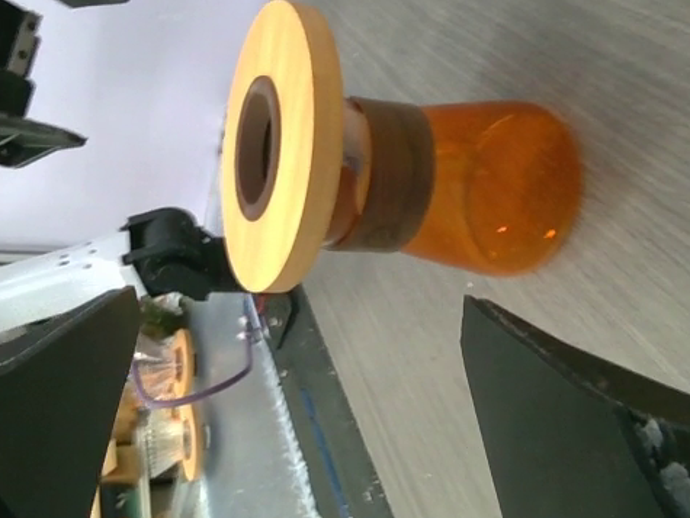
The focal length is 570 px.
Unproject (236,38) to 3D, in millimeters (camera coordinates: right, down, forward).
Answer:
(-151, -306, 767)

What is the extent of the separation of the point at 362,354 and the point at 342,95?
11.42 inches

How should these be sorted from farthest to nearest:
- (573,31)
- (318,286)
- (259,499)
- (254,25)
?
(259,499), (318,286), (573,31), (254,25)

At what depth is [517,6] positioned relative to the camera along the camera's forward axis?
11.87 inches

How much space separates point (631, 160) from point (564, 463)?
184 mm

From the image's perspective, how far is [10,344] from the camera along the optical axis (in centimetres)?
10.0

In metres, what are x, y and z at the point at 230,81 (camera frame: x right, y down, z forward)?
(-0.167, -0.258, 0.808)

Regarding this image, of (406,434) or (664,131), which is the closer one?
(664,131)

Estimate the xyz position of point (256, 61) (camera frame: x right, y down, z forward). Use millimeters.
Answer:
(-38, -85, 238)

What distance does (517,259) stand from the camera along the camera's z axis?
10.78 inches

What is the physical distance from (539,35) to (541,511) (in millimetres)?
250

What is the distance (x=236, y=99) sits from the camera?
0.27 m

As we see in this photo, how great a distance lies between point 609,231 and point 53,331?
0.732 ft

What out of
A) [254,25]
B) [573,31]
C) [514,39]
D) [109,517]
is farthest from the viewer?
[109,517]

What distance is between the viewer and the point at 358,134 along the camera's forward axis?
22.3 centimetres

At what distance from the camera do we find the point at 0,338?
21.66 inches

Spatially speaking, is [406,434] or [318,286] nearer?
[406,434]

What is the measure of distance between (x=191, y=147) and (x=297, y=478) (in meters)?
0.53

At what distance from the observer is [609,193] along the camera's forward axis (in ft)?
0.82

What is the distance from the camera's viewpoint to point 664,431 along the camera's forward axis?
69mm

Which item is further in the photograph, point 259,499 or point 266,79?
point 259,499

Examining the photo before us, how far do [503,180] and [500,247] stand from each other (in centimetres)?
3.2

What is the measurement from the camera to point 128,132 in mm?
807
